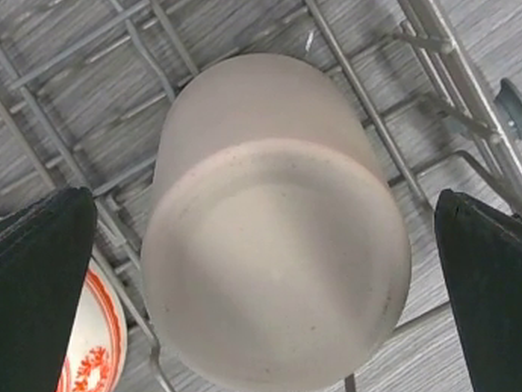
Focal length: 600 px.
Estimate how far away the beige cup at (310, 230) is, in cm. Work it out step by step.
Actual size ≈ 5.6 cm
Endpoints: (154, 205), (409, 247)
Size in pixels = sqrt((409 - 154)^2 + (247 - 205)^2) = 258 px
Distance = focal length * actual size / size in pixels = 600 * 5.6 / 258 = 13.0 cm
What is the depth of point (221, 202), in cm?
12.6
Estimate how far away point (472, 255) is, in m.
0.12
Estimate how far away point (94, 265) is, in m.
0.27
